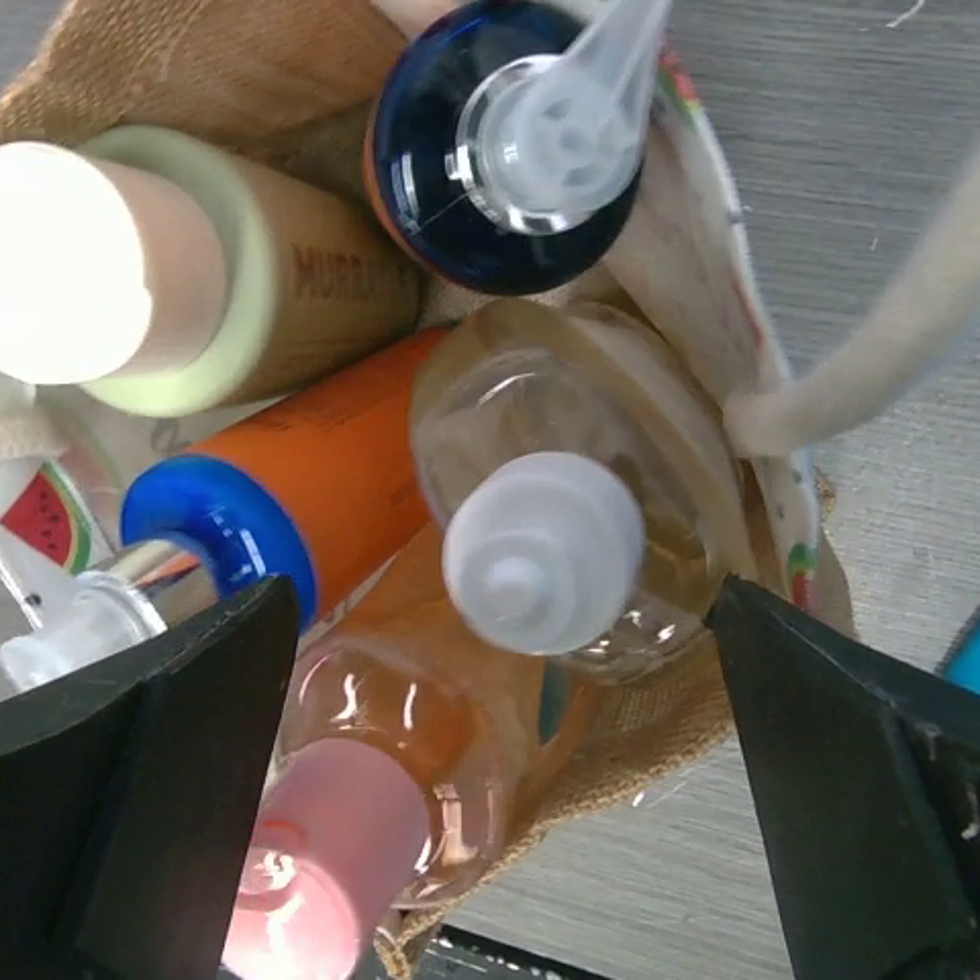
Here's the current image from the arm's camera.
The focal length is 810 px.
The range from the camera to the orange bottle located at x=425, y=740 is 15 centimetres.
The camera sees the canvas bag at a depth of 21 centimetres.
For the white cap located at x=542, y=556, the width is 3 centimetres.
The white cap located at x=542, y=556 lies at roughly 12 centimetres from the camera.
